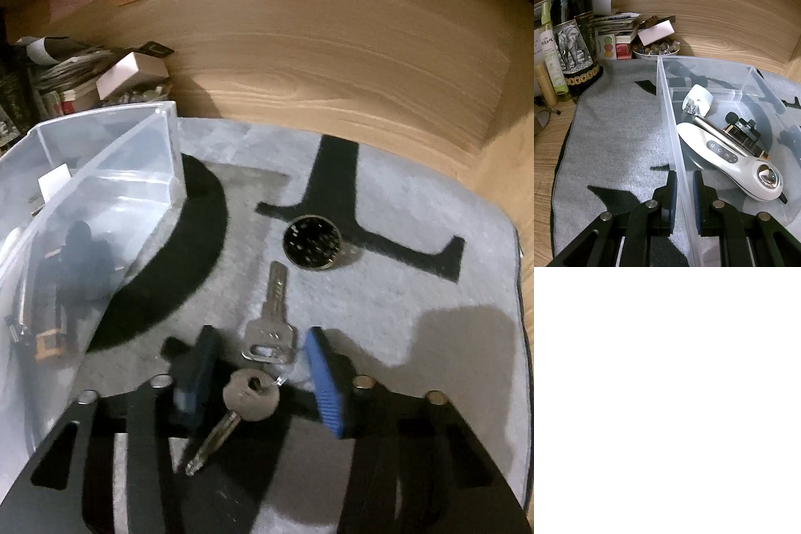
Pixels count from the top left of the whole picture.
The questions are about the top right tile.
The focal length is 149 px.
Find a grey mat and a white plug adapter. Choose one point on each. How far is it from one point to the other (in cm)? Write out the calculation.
Grey mat: at (618, 146), depth ≈ 17.6 cm
White plug adapter: at (699, 100), depth ≈ 20.1 cm
Gap in the image plane ≈ 12.3 cm
Depth gap = 20.1 − 17.6 = 2.5 cm
Straight-line distance = √(gap in the image plane² + depth gap²) = √(12.3² + 2.5²) = 12.6 cm
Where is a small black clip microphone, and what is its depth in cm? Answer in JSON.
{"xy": [744, 131], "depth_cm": 20.1}
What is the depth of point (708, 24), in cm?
30.4
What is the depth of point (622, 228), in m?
0.06
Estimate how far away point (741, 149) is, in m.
0.18
